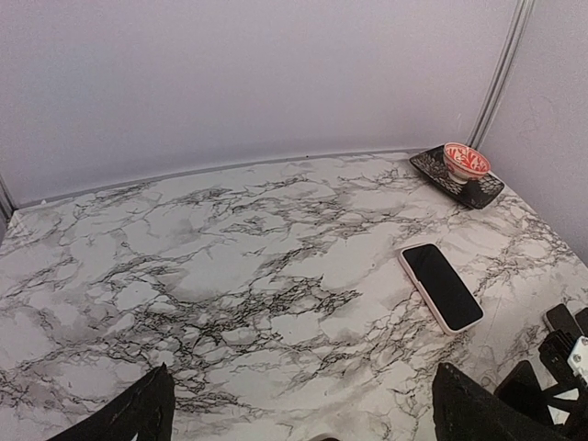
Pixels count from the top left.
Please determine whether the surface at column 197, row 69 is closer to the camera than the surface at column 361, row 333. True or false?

false

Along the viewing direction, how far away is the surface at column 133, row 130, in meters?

0.473m

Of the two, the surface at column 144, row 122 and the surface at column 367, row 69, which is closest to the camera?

the surface at column 144, row 122

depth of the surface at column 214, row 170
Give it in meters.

0.570m

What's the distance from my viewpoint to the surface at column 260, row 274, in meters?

0.401m

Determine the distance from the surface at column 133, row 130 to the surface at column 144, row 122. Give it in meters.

0.024m

